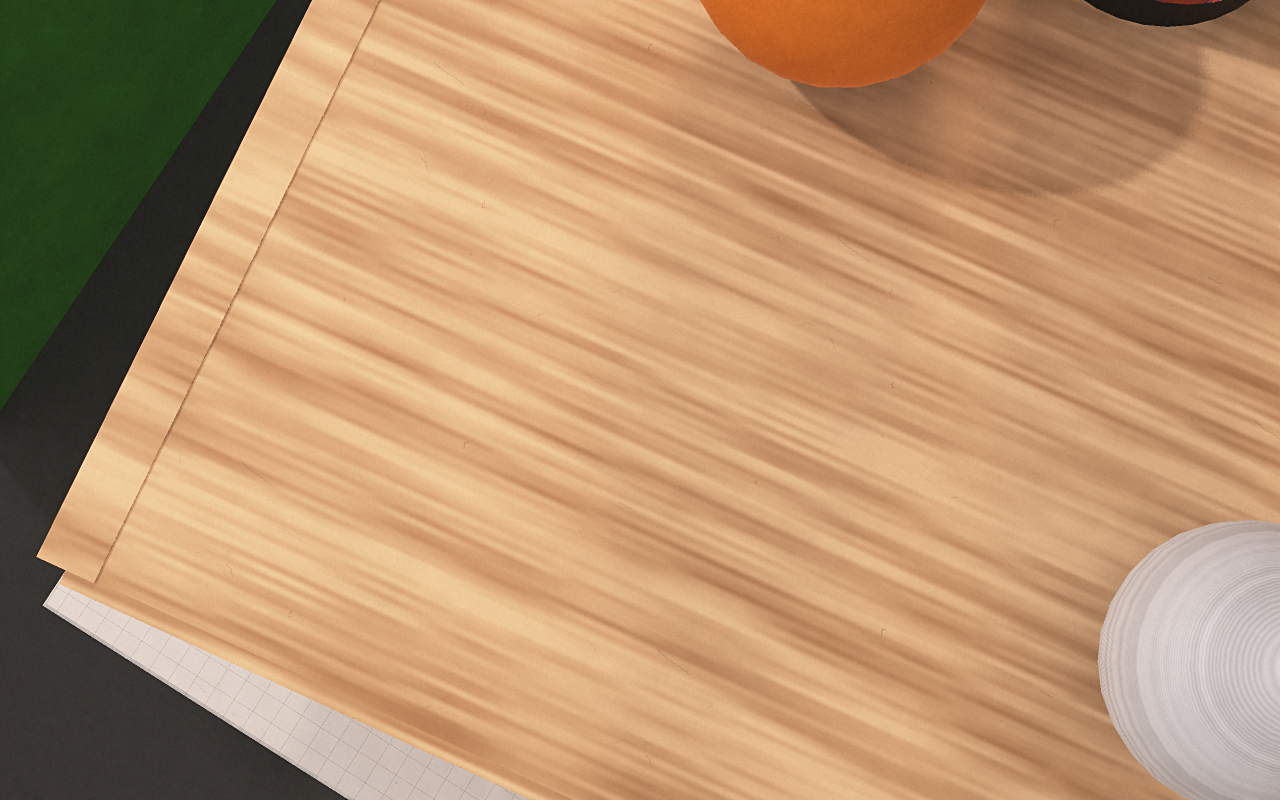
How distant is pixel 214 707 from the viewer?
0.783 m

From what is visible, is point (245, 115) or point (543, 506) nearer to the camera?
point (543, 506)

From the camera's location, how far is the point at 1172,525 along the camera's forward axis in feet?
1.281

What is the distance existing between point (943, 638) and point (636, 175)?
5.15 inches

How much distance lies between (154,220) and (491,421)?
45.30 inches

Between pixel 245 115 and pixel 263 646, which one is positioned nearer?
pixel 263 646

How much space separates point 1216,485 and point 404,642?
0.193 m

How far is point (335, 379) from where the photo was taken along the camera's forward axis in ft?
1.292

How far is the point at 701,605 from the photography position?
0.387 metres

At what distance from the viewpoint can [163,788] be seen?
139.7cm

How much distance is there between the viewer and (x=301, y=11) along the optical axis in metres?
1.490

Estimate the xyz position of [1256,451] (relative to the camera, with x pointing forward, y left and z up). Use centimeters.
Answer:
(39.3, -14.5, -1.2)

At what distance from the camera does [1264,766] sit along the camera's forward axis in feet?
1.080

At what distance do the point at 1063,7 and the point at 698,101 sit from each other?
9.2 centimetres

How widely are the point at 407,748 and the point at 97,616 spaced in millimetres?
159

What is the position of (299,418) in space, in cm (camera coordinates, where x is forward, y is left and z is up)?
(39.2, 8.0, -0.4)

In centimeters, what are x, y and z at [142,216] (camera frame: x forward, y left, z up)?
(146.3, 43.6, 16.1)

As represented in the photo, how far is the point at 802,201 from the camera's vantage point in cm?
40.0

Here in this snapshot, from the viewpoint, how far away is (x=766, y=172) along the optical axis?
401 mm

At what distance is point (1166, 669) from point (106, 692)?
122.2 centimetres

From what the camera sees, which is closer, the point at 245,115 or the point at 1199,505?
the point at 1199,505
